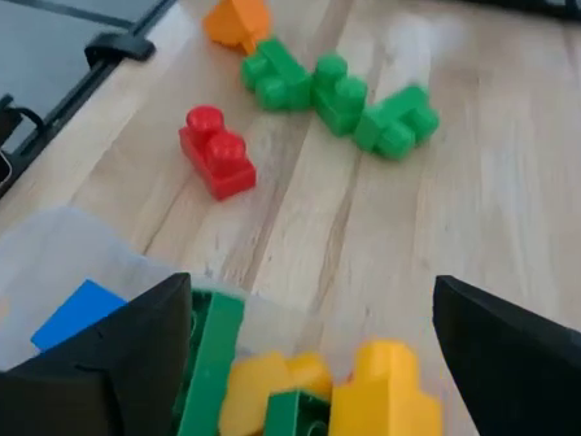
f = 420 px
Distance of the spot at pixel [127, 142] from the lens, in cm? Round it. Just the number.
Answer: 32
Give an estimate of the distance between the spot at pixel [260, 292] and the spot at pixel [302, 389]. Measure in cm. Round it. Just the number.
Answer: 9
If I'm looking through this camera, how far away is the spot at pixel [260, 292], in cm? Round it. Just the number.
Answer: 25
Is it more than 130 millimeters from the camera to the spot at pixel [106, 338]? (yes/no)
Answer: no
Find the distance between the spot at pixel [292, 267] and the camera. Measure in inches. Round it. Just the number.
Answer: 10
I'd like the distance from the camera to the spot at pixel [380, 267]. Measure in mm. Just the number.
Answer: 272
